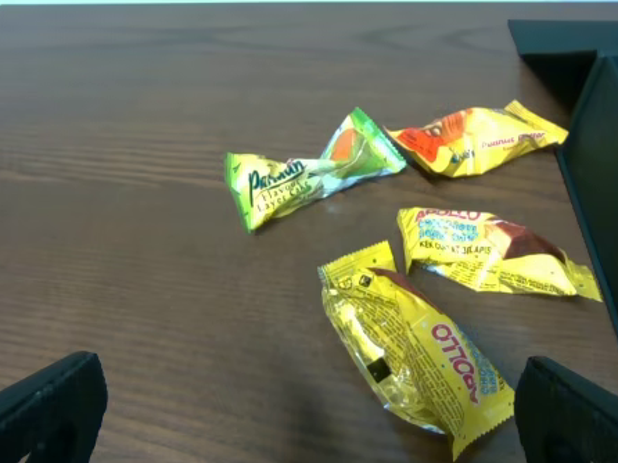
> Does the yellow packet located at (x=437, y=384) come before or after the image centre in a left-to-right scan?
after
> Suppose I flip the picture like a mirror. Where does the Apollo packet located at (x=477, y=137) land relative to the green packet located at (x=273, y=186): right or left?
left
> If I push the yellow packet located at (x=437, y=384) from its left side, will it move away from the centre or toward the centre of the photo?
away from the centre
> If you flipped this picture across its vertical axis, on which side of the green packet located at (x=273, y=186) would the Apollo packet located at (x=477, y=137) be: left or right?
left
> A rope from the camera is just long enough to reach the yellow packet located at (x=437, y=384). Would it reach the green packet located at (x=273, y=186) too?
no
